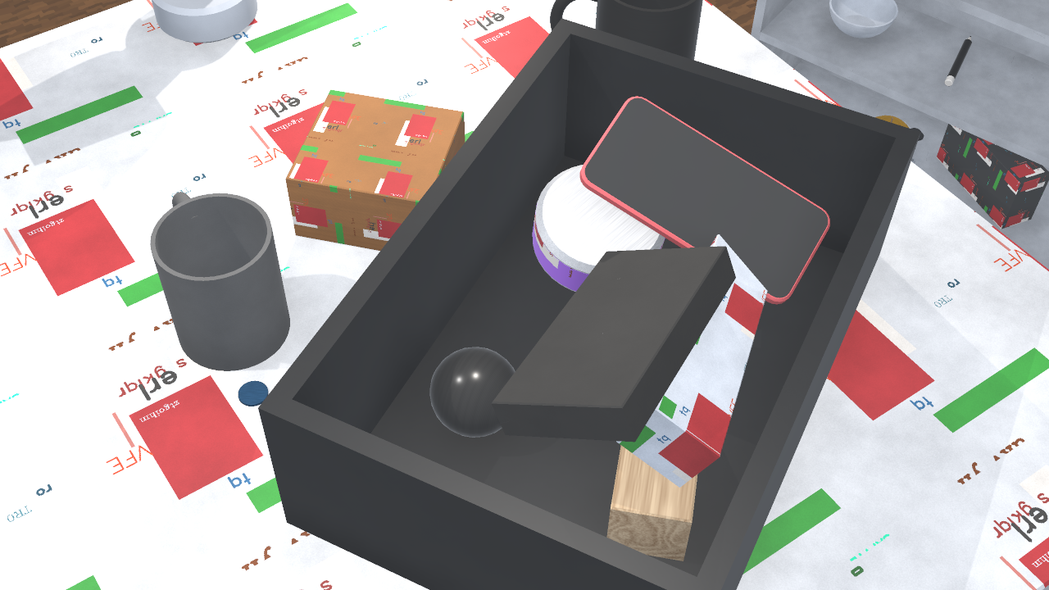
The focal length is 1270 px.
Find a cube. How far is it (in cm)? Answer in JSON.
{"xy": [650, 510], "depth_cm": 72.4}
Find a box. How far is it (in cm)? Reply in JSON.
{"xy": [616, 345], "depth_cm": 68.9}
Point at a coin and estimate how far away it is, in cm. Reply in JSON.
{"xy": [252, 393], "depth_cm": 83.1}
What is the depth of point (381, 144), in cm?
90.4
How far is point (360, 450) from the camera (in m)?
0.66
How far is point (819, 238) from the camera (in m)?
0.81
